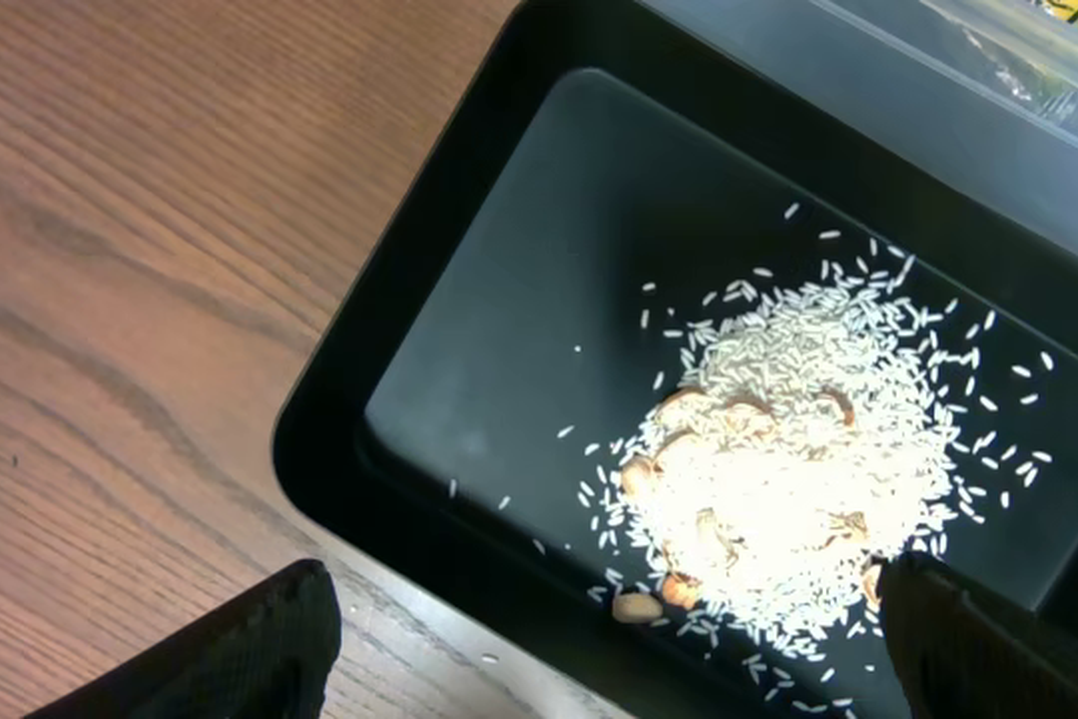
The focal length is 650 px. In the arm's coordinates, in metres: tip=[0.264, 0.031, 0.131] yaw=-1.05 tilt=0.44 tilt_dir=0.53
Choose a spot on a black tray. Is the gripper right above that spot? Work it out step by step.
Black tray: pixel (627, 158)
Going straight down, the gripper lands at: (603, 450)
Offset right in the picture ≈ 0.007 m
Offset up in the picture ≈ 0.104 m
Picture right, in the arm's axes = (cos(yaw), sin(yaw)) = (cos(-1.05), sin(-1.05)) = (0.498, -0.867)
Picture up, in the arm's axes = (-sin(yaw), cos(yaw)) = (0.867, 0.498)
Move = offset right × picture right + offset up × picture up = 0.007 × (0.498, -0.867) + 0.104 × (0.867, 0.498) = (0.094, 0.046) m
Target = tip + move = (0.264, 0.031) + (0.094, 0.046) = (0.358, 0.077) m
Length of the move = √(0.094² + 0.046²) = 0.105 m
Lined up (within 0.02 m)? 0.105 ≥ 0.02, so no
